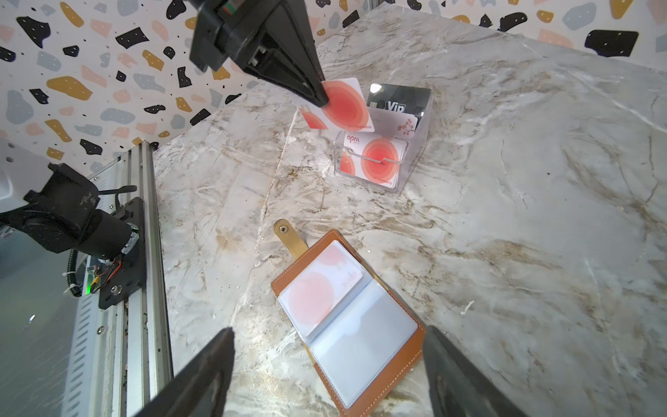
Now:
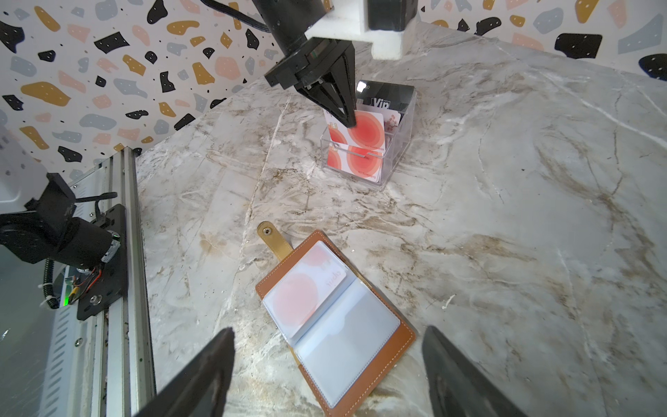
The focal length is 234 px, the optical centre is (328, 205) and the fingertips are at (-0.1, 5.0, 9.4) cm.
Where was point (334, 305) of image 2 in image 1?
[349, 306]
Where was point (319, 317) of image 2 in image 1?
[335, 316]
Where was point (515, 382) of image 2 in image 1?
[537, 393]
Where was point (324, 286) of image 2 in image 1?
[340, 286]
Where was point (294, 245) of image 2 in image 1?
[309, 244]
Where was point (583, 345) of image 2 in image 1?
[611, 359]
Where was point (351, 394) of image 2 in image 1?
[367, 396]
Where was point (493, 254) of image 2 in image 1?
[515, 261]
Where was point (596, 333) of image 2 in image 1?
[626, 347]
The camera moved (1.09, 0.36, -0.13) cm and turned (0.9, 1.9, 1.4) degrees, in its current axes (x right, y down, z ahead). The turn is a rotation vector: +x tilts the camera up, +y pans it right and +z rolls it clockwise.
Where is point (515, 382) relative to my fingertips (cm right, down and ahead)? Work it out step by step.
Match in image 1: (537, 393)
Lens distortion: small
Without the rotation = (537, 393) rotated by (-0.9, -1.9, -1.4) degrees = (530, 389)
Disparity in x = 530 − 515 = 15 px
Pixels from centre = 530 − 328 = 202 px
Depth = (focal length × move right − pixels from centre × move ahead) ÷ disparity = (234 × 1.09 − 202 × (-0.13)) ÷ 15 = (255.06 − (-26.26)) ÷ 15 = 281.32 ÷ 15 = 18.8 cm
Right of the camera ≈ 15.1 cm
Down from the camera ≈ 13.4 cm
Offset = (right, down, depth) − fingertips = (15.1, 13.4, 18.8) − (-0.1, 5.0, 9.4) = (15.2, 8.4, 9.4) cm
Between the fingers? no
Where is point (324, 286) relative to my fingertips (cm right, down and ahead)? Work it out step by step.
Match in image 1: (340, 286)
Lens distortion: small
Without the rotation = (340, 286) rotated by (-0.9, -1.9, -1.4) degrees = (334, 290)
Disparity in x = 334 − 324 = 10 px
Pixels from centre = 334 − 328 = 6 px
Depth = (focal length × move right − pixels from centre × move ahead) ÷ disparity = (234 × 1.09 − 6 × (-0.13)) ÷ 10 = (255.06 − (-0.78)) ÷ 10 = 255.84 ÷ 10 = 25.6 cm
Right of the camera ≈ -0.4 cm
Down from the camera ≈ 8.3 cm
Offset = (right, down, depth) − fingertips = (-0.4, 8.3, 25.6) − (-0.1, 5.0, 9.4) = (-0.3, 3.3, 16.2) cm
Between the fingers? no
